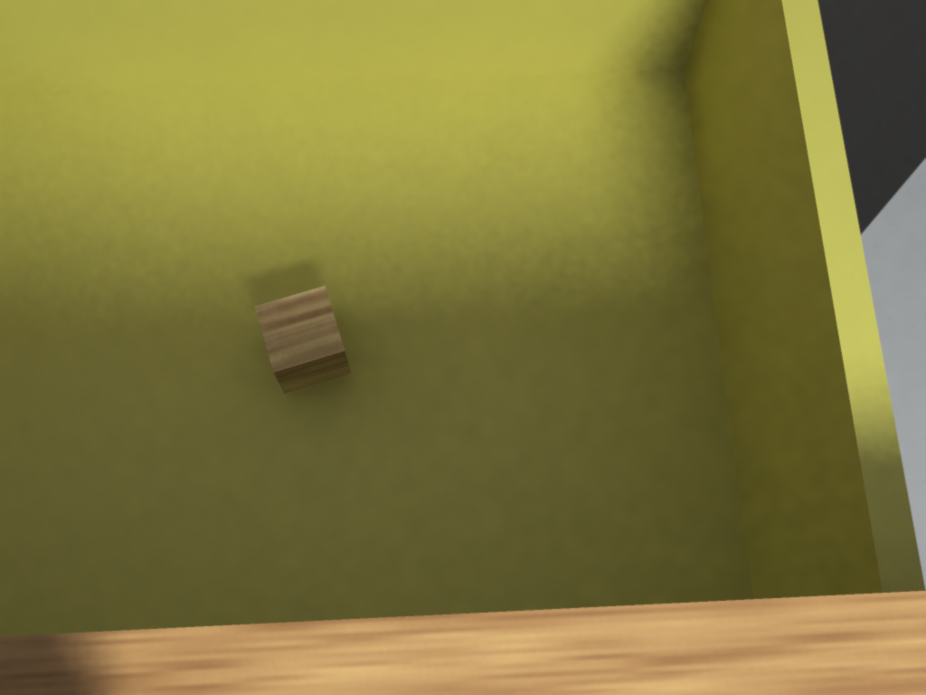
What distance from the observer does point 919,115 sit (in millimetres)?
709

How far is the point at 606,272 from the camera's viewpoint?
0.31 meters

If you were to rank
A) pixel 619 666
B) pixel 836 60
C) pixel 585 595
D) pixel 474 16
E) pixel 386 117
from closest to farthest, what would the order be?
pixel 619 666 < pixel 585 595 < pixel 474 16 < pixel 386 117 < pixel 836 60

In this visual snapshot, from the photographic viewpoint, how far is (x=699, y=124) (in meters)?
0.32

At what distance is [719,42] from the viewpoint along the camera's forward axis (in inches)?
11.60

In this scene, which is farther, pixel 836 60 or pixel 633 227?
pixel 836 60

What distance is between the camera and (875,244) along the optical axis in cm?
160.6

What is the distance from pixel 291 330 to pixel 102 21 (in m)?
0.10

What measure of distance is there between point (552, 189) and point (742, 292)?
0.07 m

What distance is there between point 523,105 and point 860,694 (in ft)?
0.71

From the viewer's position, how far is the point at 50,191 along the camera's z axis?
0.32 metres

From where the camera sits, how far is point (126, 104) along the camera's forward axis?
1.084 feet

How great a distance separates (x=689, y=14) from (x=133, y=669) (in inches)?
9.23

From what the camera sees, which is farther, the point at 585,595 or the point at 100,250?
the point at 100,250

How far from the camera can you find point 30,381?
0.991 ft

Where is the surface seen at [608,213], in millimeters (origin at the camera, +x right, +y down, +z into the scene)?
(43, -39, 320)

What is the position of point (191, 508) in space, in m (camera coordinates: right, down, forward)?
(-0.072, 0.043, 0.291)
